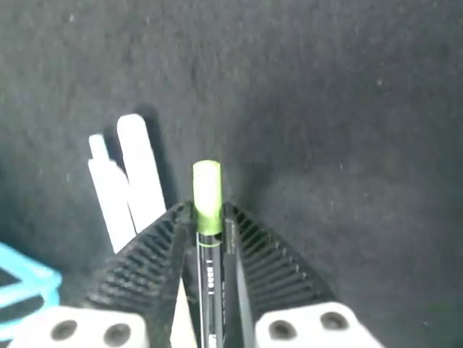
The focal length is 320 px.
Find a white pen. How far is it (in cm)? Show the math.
Pixel: (141, 181)
Endpoints: (127, 174), (157, 168)
Span in pixels = √((157 − 127)² + (174 − 168)²) = 31 px
Actual span ≈ 1.3 cm
Depth = focal length × actual span ÷ span in pixels = 320 × 1.3 ÷ 31 = 13.4 cm
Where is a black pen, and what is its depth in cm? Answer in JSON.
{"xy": [207, 192], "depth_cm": 11.9}
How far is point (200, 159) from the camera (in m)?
0.147
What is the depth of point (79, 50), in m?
0.137
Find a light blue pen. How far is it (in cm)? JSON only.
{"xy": [108, 199], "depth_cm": 14.5}
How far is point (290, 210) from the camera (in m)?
0.152
